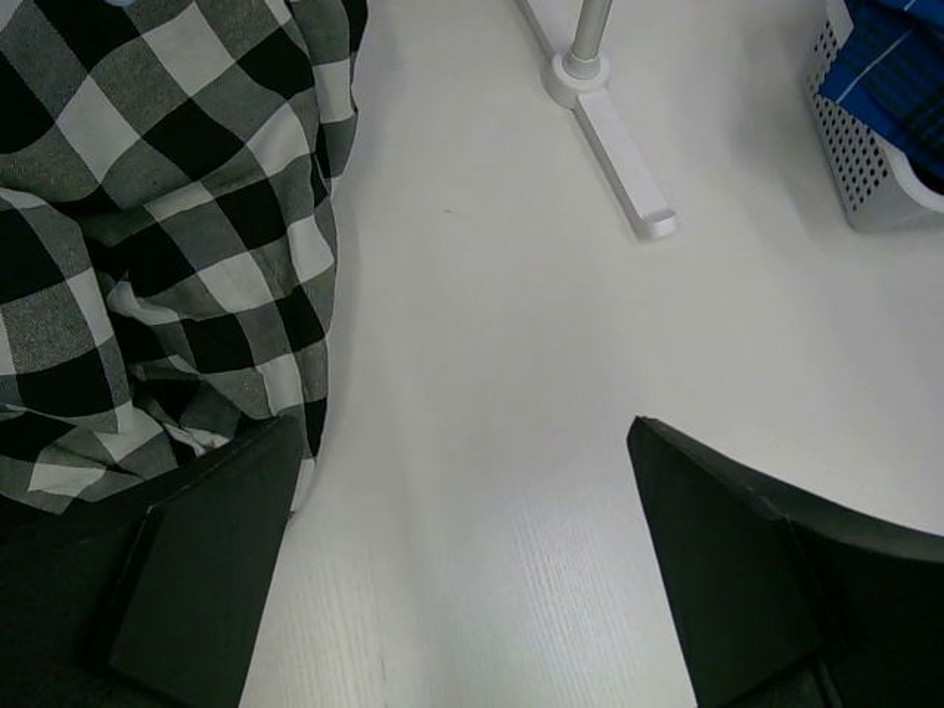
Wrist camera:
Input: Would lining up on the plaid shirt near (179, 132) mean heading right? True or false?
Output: False
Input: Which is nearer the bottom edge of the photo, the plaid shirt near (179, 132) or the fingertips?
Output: The fingertips
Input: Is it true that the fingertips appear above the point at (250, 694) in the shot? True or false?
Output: True
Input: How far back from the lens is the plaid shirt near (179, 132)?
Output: 34.3cm
